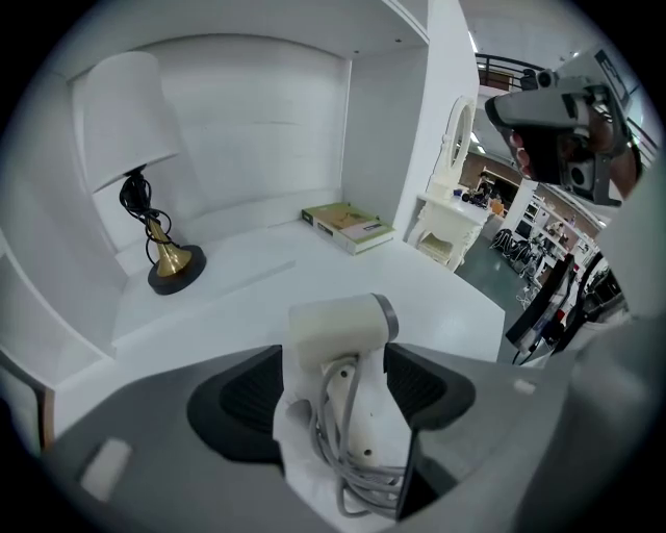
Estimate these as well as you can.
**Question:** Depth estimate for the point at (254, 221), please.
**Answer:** Looks like 386mm.

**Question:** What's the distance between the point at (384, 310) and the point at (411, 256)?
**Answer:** Looks like 257mm.

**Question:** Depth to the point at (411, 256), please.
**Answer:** I'd estimate 369mm.

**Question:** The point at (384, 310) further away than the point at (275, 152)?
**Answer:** No

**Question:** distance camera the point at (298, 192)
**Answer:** That's 437mm.

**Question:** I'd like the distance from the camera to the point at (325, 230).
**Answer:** I'd say 404mm.

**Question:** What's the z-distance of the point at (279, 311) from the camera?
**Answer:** The camera is 231mm from the point at (279, 311).

